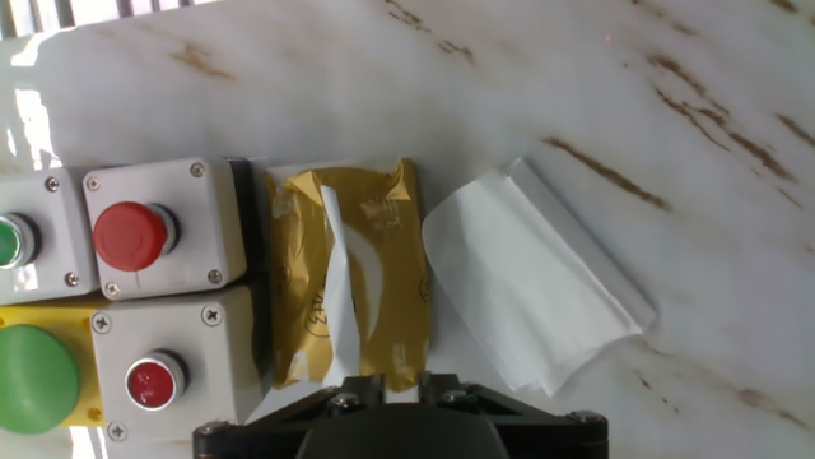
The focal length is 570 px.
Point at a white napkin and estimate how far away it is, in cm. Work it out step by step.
Pixel: (548, 301)
Edge pixels: (466, 185), (588, 359)
Size in the image = √((588 - 466)² + (359 - 185)²) = 213 px
Real size ≈ 13.5 cm
Distance from the camera = focal length × real size / size in the image = 570 × 13.5 / 213 = 36.1 cm
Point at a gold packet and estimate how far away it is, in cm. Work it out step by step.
Pixel: (377, 196)
Edge pixels: (272, 281), (426, 274)
Size in the image = √((426 - 272)² + (281 - 274)²) = 154 px
Real size ≈ 9.3 cm
Distance from the camera = focal length × real size / size in the image = 570 × 9.3 / 154 = 34.4 cm
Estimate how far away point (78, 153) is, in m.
0.375
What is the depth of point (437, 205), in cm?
36.9
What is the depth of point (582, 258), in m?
0.347
